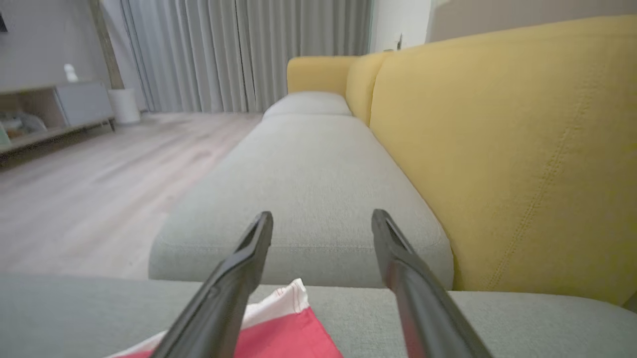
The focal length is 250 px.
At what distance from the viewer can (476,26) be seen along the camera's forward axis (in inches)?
36.45

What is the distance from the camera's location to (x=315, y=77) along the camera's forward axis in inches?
96.58

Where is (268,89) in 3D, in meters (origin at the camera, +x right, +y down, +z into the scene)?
(-0.665, -1.447, 3.226)

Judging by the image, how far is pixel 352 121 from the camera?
1.210 meters

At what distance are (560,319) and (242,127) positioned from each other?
2.694m

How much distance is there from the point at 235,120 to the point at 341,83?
131.0 centimetres

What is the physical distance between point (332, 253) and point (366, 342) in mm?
191

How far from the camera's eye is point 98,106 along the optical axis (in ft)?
7.139

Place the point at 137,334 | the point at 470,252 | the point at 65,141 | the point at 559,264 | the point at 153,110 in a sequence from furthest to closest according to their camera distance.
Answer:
the point at 153,110
the point at 65,141
the point at 470,252
the point at 559,264
the point at 137,334

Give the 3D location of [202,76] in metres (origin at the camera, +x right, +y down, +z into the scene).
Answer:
(-1.503, -1.591, 3.135)

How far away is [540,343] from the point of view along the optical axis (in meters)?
0.229

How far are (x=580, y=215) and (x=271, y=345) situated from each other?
41.2 cm

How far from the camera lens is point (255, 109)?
3347 millimetres

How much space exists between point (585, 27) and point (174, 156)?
2032 millimetres

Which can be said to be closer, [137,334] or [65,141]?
[137,334]

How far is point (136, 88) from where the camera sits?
121.42 inches

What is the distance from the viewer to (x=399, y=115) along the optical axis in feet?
2.753

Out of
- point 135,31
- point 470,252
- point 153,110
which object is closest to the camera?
point 470,252

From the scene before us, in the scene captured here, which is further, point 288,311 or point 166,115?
point 166,115

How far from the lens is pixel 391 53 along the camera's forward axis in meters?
1.222

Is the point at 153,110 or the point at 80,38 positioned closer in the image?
the point at 80,38

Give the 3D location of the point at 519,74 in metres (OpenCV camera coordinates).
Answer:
(0.290, -0.181, 0.345)

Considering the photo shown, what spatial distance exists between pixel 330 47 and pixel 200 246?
3262mm
